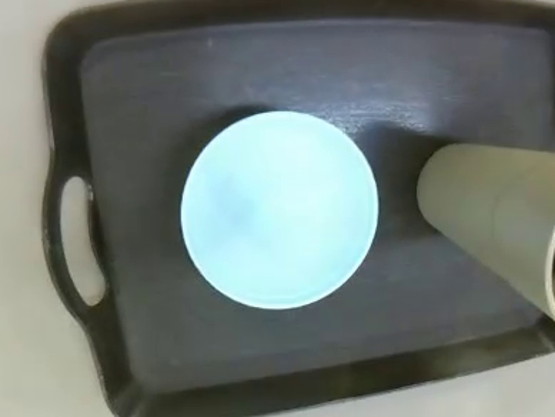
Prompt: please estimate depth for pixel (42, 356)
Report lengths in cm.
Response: 34.2 centimetres

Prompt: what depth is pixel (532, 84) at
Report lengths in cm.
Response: 36.2 centimetres

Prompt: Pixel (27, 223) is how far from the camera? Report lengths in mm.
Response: 321 millimetres

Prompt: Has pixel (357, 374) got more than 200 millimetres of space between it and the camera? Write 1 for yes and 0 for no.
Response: 1

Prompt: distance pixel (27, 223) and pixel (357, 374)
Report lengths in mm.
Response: 264 millimetres

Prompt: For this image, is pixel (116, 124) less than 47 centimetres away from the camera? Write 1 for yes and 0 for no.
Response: 1

